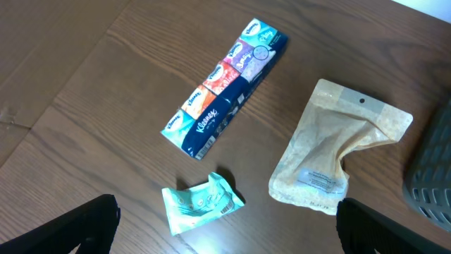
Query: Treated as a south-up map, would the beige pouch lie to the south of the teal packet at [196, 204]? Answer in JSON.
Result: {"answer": "yes"}
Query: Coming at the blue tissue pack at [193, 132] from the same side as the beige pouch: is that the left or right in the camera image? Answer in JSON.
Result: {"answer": "right"}
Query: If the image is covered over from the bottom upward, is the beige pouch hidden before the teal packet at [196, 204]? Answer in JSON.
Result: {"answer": "no"}
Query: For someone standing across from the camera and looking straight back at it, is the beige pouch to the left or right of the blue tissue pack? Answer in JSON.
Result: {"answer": "left"}
